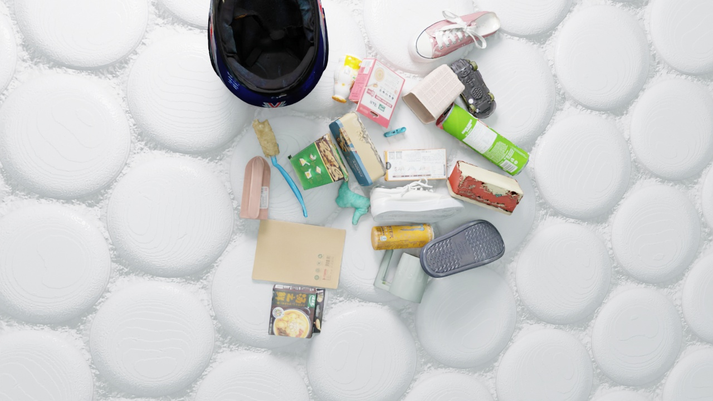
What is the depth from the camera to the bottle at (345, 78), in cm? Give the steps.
Edges: (353, 55), (336, 101)
Actual size parallel to the image plane ~ 11.3 cm
Size in pixels = sqrt((353 - 336)**2 + (101 - 55)**2) = 49 px
Focal length ~ 510 px
Depth = focal length * actual size / size in pixels = 510 * 11.3 / 49 = 117.6 cm
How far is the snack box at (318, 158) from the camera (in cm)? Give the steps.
Edges: (323, 135), (346, 181)
Actual size parallel to the image plane ~ 11.8 cm
Size in pixels = sqrt((346 - 323)**2 + (181 - 135)**2) = 51 px
Depth = focal length * actual size / size in pixels = 510 * 11.8 / 51 = 118.0 cm
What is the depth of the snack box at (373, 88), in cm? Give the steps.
Edges: (386, 65), (366, 117)
Actual size parallel to the image plane ~ 12.8 cm
Size in pixels = sqrt((386 - 366)**2 + (117 - 65)**2) = 56 px
Depth = focal length * actual size / size in pixels = 510 * 12.8 / 56 = 116.6 cm
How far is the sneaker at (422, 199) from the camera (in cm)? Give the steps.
Edges: (370, 205), (462, 202)
Actual size parallel to the image plane ~ 22.1 cm
Size in pixels = sqrt((462 - 370)**2 + (205 - 202)**2) = 92 px
Depth = focal length * actual size / size in pixels = 510 * 22.1 / 92 = 122.5 cm
